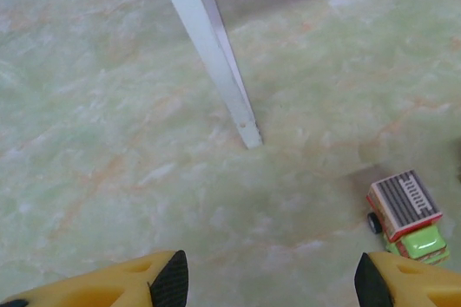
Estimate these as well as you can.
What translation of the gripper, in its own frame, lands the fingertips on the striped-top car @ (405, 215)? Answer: 2.7in to the right; 1.8in down; 2.6in forward
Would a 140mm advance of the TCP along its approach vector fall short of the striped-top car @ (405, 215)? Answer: no
